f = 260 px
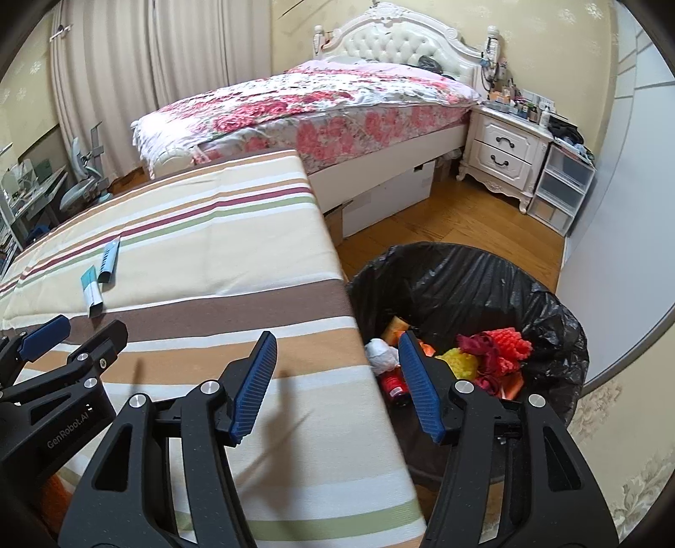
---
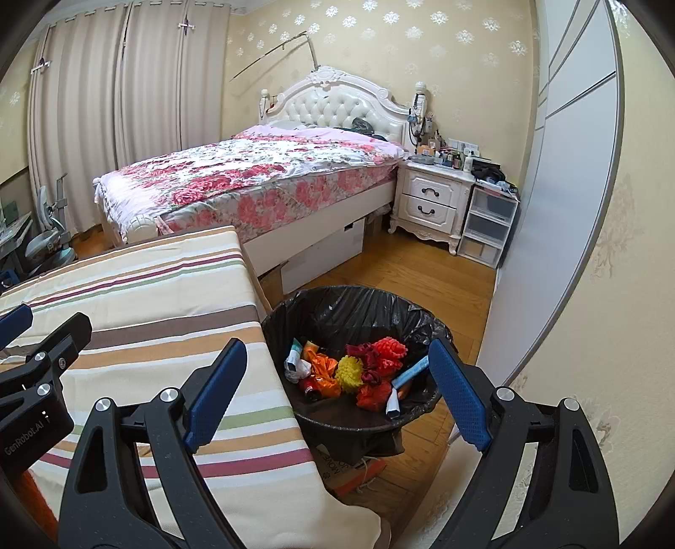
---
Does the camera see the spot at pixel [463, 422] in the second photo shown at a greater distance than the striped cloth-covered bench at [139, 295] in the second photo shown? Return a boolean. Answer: false
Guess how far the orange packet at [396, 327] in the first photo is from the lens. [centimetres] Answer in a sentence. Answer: The photo places the orange packet at [396, 327] in the first photo at a depth of 30.1 cm.
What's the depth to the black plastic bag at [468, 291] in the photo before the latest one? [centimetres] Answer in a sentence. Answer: The black plastic bag at [468, 291] in the photo before the latest one is at a depth of 28.8 cm.
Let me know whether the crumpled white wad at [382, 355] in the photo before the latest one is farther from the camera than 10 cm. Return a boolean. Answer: true
